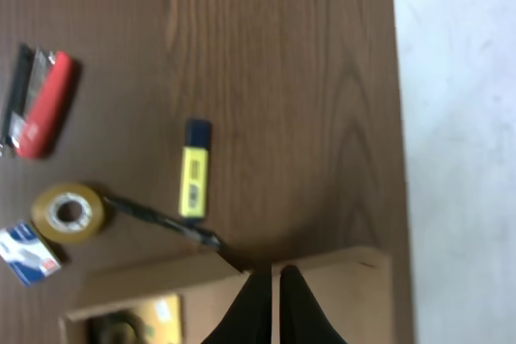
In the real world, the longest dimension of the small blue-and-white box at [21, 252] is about 5.5 centimetres.
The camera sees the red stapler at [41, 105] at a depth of 27.9 centimetres.
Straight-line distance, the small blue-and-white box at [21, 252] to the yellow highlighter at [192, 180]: 16.5 centimetres.
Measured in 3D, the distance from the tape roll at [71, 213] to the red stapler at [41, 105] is 10.3 centimetres.
